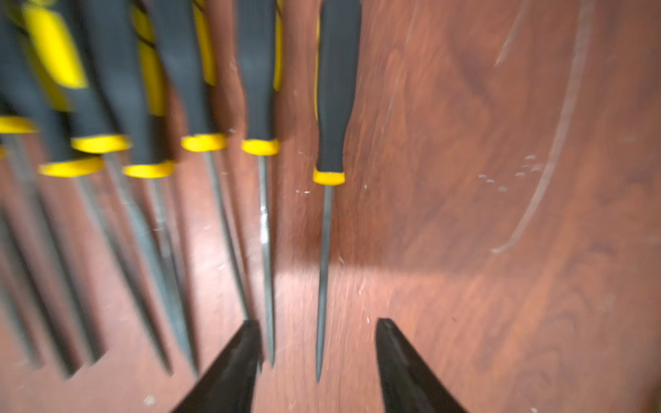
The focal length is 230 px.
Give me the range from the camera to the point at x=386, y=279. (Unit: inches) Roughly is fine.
approx. 5 in
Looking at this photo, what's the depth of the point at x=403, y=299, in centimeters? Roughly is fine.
approx. 12 cm
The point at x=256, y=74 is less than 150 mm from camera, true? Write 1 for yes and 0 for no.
1
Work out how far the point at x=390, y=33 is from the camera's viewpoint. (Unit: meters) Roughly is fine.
approx. 0.09 m
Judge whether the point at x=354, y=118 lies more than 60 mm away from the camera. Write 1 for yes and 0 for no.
1
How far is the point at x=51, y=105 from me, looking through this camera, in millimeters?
approx. 82 mm
